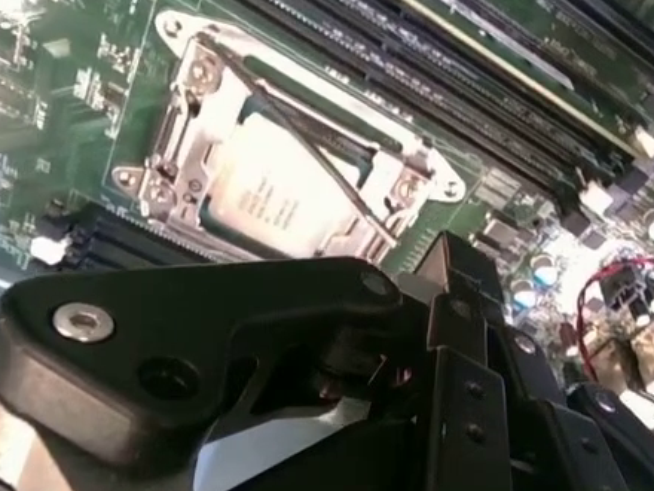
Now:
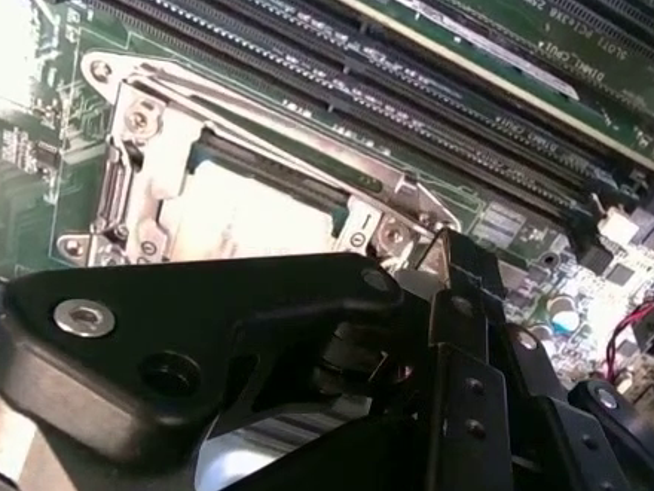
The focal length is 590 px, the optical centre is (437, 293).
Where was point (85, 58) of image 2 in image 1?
[160, 15]
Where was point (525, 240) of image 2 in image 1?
[518, 204]
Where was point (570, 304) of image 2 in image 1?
[550, 261]
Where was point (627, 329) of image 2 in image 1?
[596, 285]
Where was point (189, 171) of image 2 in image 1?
[239, 122]
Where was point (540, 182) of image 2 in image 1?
[534, 155]
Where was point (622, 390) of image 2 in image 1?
[587, 341]
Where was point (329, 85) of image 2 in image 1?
[366, 57]
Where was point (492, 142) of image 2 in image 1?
[499, 117]
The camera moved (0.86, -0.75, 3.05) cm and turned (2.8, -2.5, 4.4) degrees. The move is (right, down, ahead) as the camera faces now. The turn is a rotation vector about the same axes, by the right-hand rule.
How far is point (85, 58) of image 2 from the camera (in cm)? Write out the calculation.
In image 1: (160, 15)
Lens distortion: small
Without the rotation = (160, 15) rotated by (-2.8, 2.5, -4.4) degrees = (178, 74)
Parallax in x = 178 - 85 = 93 px
Pixels from centre = 178 - 437 = -259 px
Depth = (focal length * move right - pixels from centre * move ahead) / parallax = (590 * 0.86 - (-259) * 3.05) / 93 = (507.4 - (-789.95)) / 93 = 1297.35 / 93 = 13.9 cm
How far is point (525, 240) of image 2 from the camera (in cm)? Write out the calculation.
In image 1: (518, 204)
Lens distortion: small
Without the rotation = (518, 204) rotated by (-2.8, 2.5, -4.4) degrees = (538, 226)
Parallax in y = 226 - 240 = -14 px
Pixels from centre = 226 - 293 = -67 px
Depth = (focal length * move down - pixels from centre * move ahead) / parallax = (590 * (-0.75) - (-67) * 3.05) / (-14) = (-442.5 - (-204.35)) / (-14) = -238.15 / (-14) = 17.0 cm
